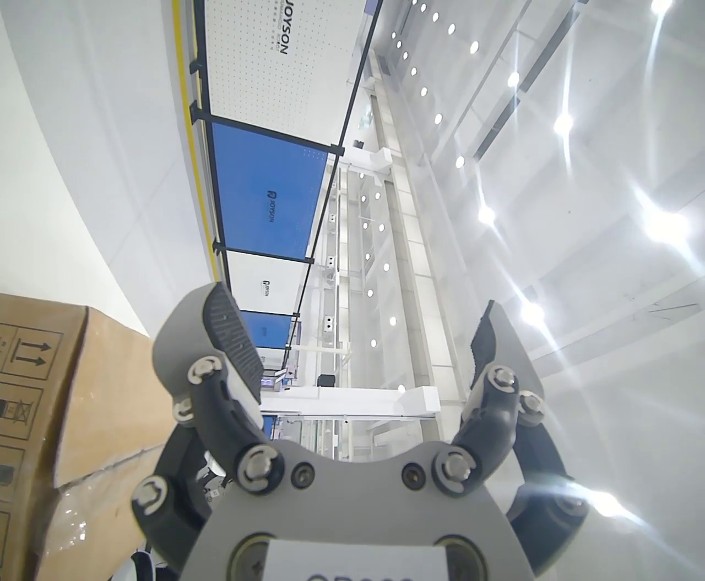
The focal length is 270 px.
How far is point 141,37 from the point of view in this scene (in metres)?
1.150

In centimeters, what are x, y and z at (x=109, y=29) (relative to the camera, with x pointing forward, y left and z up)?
(92.4, 102.1, 106.4)

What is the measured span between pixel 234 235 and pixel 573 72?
6.629 metres

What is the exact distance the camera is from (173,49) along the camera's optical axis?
147.2 centimetres

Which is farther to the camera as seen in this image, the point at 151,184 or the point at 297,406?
the point at 297,406

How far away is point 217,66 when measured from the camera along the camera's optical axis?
1.700 meters

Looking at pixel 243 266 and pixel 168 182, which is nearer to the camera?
pixel 168 182

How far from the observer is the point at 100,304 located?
0.417 m

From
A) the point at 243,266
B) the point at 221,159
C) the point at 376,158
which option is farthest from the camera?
the point at 376,158

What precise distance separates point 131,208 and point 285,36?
4.651ft

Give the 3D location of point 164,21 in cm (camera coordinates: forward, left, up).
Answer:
(130.2, 108.2, 149.1)

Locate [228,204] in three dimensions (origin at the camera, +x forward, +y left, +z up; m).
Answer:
(2.619, 1.325, 0.873)

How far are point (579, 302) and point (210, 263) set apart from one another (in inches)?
229.19

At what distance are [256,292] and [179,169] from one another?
7.126ft

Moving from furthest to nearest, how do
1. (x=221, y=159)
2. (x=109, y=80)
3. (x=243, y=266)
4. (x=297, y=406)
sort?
(x=297, y=406) > (x=243, y=266) > (x=221, y=159) > (x=109, y=80)

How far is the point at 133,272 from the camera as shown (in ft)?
4.735

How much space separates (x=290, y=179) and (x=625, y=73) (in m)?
5.655

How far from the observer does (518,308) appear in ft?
18.739

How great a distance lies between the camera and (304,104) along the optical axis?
6.356 ft

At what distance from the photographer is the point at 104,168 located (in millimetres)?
1110

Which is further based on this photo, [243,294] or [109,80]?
[243,294]

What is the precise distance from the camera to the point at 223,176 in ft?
7.813

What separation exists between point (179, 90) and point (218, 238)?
1.559m
